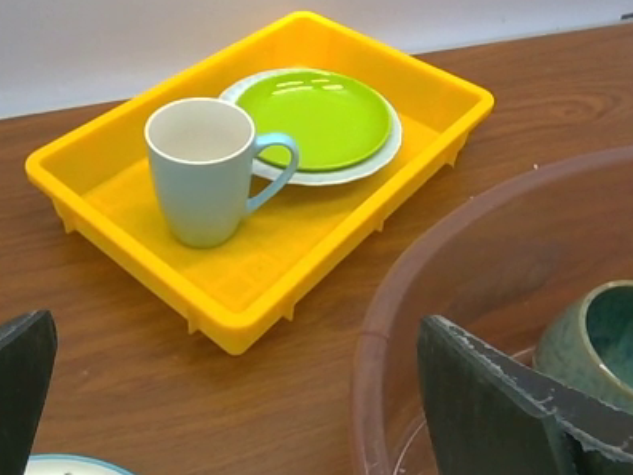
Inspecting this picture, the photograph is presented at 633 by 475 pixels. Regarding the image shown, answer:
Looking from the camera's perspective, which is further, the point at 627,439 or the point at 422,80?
the point at 422,80

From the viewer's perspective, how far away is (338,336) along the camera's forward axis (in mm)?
480

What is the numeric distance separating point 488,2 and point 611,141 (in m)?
0.249

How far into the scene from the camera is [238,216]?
0.511 m

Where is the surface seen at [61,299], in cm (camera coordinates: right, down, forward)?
(-20.0, 4.9, 47.3)

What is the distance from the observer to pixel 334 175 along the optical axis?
1.787ft

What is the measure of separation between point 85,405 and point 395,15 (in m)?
0.576

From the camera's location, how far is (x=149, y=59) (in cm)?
67.2

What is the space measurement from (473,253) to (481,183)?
0.859 feet

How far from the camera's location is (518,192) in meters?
0.373

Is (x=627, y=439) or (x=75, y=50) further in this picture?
(x=75, y=50)

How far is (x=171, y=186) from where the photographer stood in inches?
18.19

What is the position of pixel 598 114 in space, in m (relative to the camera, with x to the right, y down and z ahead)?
(0.315, -0.138, 0.719)

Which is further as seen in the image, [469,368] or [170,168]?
[170,168]

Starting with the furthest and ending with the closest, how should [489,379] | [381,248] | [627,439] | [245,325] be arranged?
[381,248] → [245,325] → [489,379] → [627,439]

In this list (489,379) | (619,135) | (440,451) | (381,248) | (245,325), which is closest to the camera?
(489,379)

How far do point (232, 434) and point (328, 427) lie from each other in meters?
0.065

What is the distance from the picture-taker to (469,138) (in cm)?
66.5

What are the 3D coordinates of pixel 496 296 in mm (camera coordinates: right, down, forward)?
(121, 40, 435)

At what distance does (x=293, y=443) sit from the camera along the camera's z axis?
41.8 cm

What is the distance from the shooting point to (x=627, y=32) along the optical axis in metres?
0.861

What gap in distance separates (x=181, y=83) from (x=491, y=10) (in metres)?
0.450

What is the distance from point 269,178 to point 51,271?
195 millimetres
